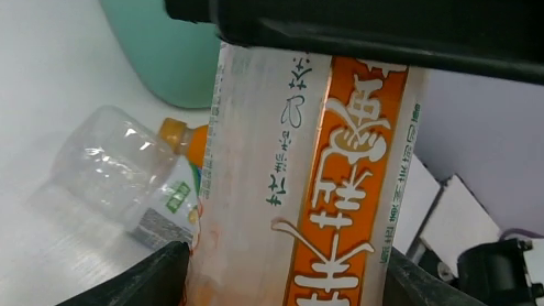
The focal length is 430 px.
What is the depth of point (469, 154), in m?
0.692
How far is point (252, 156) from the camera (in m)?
0.102
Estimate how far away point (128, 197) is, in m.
0.307
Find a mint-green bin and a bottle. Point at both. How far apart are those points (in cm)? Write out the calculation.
Mint-green bin: at (174, 55), depth ≈ 37.7 cm
Bottle: at (114, 165), depth ≈ 30.0 cm
Difference across the image ≈ 10.5 cm
Depth difference = 37.7 - 30.0 = 7.7 cm
Straight-line distance = √(difference across the image² + depth difference²) = √(10.5² + 7.7²) = 13.0 cm
